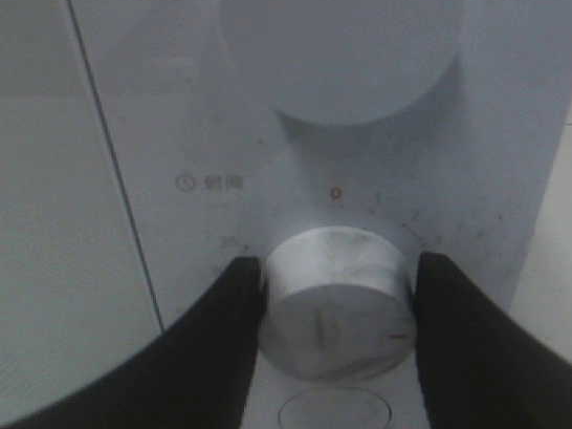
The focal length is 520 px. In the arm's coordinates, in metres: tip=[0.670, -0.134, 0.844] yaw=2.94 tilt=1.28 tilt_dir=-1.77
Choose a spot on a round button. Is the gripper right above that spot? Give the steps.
Round button: pixel (335, 413)
Going straight down, the gripper lands at: (335, 292)
Error right in the image ≈ 0.002 m
Error up in the image ≈ 0.002 m
Image right, in the arm's axes = (cos(yaw), sin(yaw)) = (cos(2.94), sin(2.94)) = (-0.980, 0.200)
Image up, in the arm's axes = (-sin(yaw), cos(yaw)) = (-0.200, -0.980)
Move = error right * image right + error up * image up = 0.002 * (-0.980, 0.200) + 0.002 * (-0.200, -0.980) = (-0.002, -0.002) m
Goal = tip + move = (0.670, -0.134) + (-0.002, -0.002) = (0.668, -0.136) m
Distance to move = sqrt((-0.002)^2 + (-0.002)^2) = 0.003 m
Lined up (within 0.02 m)? 0.003 < 0.02, so yes
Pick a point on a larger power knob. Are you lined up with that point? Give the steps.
Larger power knob: pixel (339, 20)
Going straight down, the gripper lands at: (335, 292)
Error right in the image ≈ -0.002 m
Error up in the image ≈ 0.005 m
Image right, in the arm's axes = (cos(yaw), sin(yaw)) = (cos(2.94), sin(2.94)) = (-0.980, 0.200)
Image up, in the arm's axes = (-sin(yaw), cos(yaw)) = (-0.200, -0.980)
Move = error right * image right + error up * image up = -0.002 * (-0.980, 0.200) + 0.005 * (-0.200, -0.980) = (0.001, -0.005) m
Goal = tip + move = (0.670, -0.134) + (0.001, -0.005) = (0.671, -0.139) m
Distance to move = sqrt(0.001^2 + (-0.005)^2) = 0.005 m
Lined up (within 0.02 m)? 0.005 < 0.02, so yes
